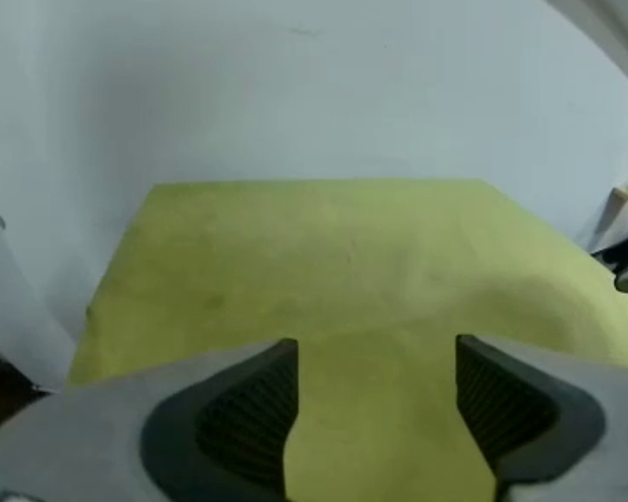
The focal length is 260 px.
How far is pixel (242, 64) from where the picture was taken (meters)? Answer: around 0.437 meters
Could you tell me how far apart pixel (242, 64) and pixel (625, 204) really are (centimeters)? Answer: around 252.3 centimeters
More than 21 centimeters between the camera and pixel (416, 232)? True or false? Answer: true
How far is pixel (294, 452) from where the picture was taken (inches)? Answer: around 6.9 inches
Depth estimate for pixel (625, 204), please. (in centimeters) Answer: around 105.7 centimeters
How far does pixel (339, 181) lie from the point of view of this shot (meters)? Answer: around 0.536 meters
